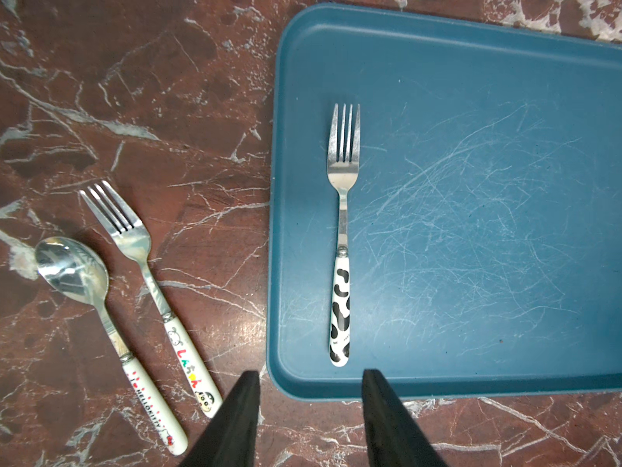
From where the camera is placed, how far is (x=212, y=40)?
7.01 inches

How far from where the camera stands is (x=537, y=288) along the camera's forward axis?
227 millimetres

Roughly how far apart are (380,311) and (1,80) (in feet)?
0.985

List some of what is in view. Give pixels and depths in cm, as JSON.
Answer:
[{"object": "Hello Kitty spoon", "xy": [70, 270], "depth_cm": 17.0}, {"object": "Shin-chan fork", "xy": [127, 234], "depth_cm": 18.6}, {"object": "blue tray", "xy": [502, 202], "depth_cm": 21.1}]

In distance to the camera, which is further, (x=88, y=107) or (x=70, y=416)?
(x=70, y=416)

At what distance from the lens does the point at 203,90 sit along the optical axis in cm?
18.2

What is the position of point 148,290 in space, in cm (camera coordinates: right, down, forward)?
(-12.2, 4.0, 19.5)

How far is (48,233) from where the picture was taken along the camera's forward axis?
0.598ft

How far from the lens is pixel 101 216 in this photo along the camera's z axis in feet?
0.596

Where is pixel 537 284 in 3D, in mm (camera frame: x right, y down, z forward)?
(196, 41, 226)

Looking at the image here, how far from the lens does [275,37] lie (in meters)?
0.182

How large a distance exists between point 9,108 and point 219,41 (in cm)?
14.2

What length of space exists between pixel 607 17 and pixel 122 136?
0.383 metres

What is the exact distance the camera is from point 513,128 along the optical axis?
0.205 m

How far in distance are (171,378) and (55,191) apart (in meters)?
0.152

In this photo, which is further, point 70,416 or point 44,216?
point 70,416

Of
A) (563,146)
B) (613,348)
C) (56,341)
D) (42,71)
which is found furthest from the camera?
(613,348)

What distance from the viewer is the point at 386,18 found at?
180 millimetres
